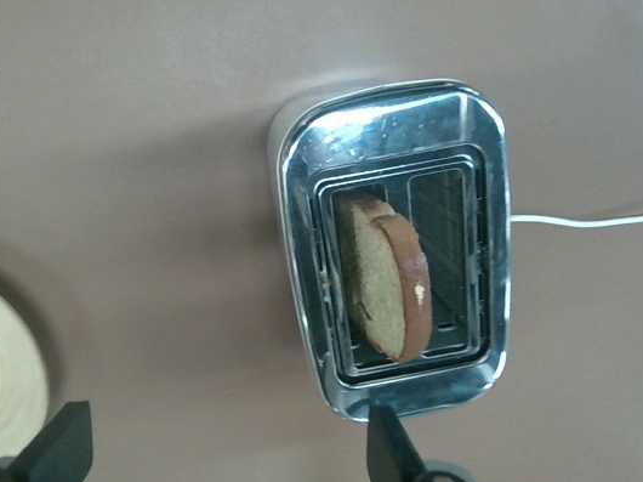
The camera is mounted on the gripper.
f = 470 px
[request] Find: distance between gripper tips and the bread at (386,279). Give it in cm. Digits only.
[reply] 16.1
